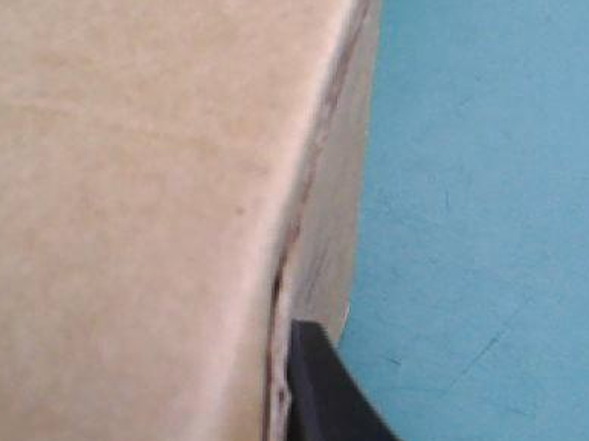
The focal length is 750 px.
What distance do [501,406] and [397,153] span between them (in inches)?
3.97

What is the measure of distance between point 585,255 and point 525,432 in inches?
2.69

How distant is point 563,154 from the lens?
11.68 inches

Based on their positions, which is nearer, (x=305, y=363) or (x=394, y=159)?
(x=305, y=363)

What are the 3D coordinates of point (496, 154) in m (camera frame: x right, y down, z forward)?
(0.078, -0.026, 0.298)

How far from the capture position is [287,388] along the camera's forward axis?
0.327ft

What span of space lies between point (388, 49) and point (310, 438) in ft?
0.810

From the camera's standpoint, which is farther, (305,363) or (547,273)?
(547,273)

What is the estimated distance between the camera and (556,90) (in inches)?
11.92

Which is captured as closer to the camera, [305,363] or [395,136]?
[305,363]

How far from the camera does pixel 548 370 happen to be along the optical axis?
279 millimetres

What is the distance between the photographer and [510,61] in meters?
0.307

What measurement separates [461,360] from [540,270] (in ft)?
0.148

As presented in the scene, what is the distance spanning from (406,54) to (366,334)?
11.5 centimetres

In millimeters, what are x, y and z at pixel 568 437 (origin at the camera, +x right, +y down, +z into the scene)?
(94, 75, 273)

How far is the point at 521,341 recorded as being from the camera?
0.922 ft

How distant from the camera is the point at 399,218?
29.5 cm

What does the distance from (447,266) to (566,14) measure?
0.116 metres

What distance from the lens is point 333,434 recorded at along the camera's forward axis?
0.290ft

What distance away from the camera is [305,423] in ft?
0.296

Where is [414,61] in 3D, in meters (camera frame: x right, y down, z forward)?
(0.049, -0.065, 0.309)
